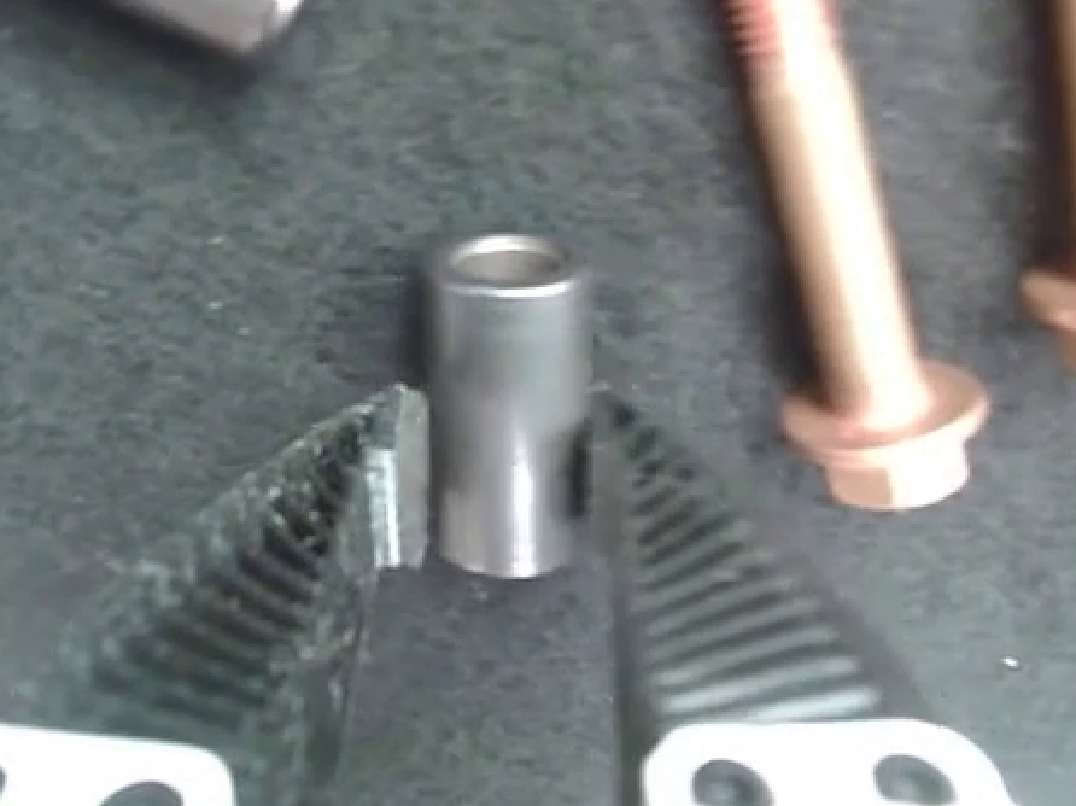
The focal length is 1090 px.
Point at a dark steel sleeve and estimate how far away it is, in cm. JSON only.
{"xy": [507, 399], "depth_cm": 11.9}
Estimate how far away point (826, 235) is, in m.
0.128
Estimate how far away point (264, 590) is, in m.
0.096
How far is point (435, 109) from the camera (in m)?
0.132
